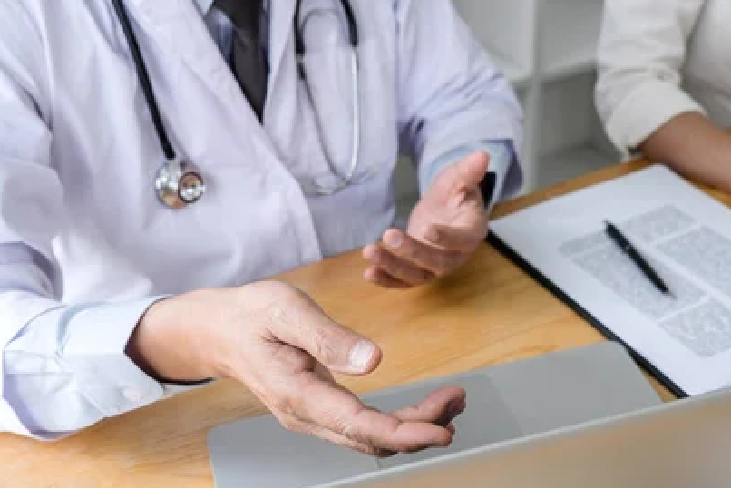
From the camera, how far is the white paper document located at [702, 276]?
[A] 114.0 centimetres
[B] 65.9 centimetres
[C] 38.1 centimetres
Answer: A
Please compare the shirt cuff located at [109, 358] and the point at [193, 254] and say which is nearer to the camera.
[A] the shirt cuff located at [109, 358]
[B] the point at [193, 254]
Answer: A
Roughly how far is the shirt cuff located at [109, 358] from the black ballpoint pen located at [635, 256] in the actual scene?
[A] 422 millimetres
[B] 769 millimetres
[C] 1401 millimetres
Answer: A
